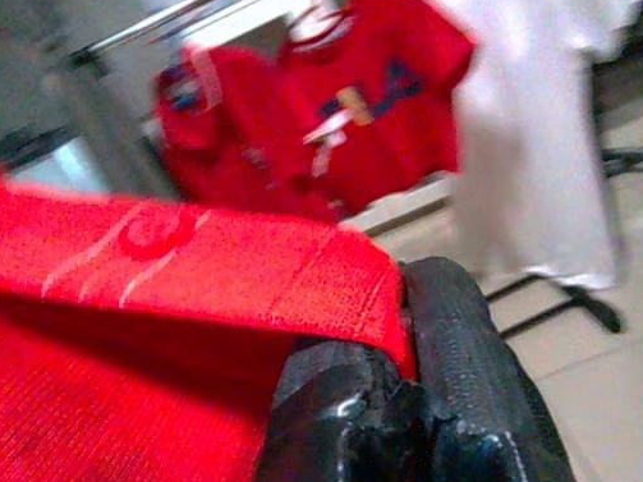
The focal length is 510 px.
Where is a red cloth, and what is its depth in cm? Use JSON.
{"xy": [400, 54], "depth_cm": 86.8}
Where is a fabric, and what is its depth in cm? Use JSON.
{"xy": [528, 27], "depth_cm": 88.5}
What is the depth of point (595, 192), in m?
0.979
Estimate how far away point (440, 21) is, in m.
0.807
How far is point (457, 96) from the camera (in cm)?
86.2
